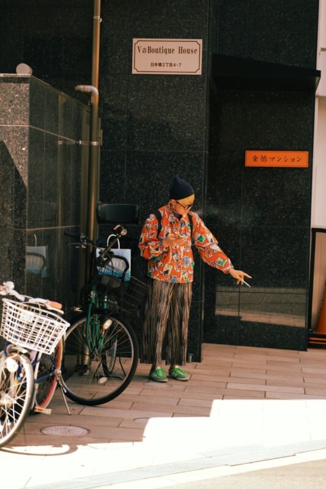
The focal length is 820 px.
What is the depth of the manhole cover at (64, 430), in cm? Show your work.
Endpoints: (40, 430), (88, 432)
True size ~ 34.2 cm
Apparent size = sqrt((88 - 40)**2 + (432 - 430)**2) = 48 px
Distance from the camera = focal length * true size / apparent size = 820 * 34.2 / 48 = 584.3 cm
